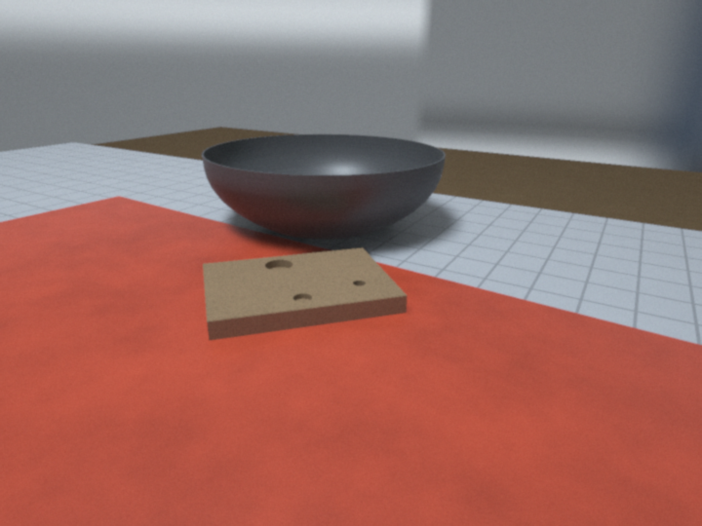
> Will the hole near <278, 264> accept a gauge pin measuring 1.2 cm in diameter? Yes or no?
yes
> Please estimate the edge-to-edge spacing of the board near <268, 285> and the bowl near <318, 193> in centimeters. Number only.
2.6
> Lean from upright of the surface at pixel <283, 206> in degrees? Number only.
22
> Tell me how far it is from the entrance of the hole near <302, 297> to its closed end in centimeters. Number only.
0.4
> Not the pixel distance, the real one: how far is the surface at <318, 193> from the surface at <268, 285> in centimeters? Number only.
9.1
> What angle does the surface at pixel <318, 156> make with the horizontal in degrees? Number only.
69
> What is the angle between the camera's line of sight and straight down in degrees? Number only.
68
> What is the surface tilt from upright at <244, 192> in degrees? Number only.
14
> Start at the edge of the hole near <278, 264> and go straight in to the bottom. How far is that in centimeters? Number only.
0.6
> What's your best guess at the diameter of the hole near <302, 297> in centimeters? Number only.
1.2
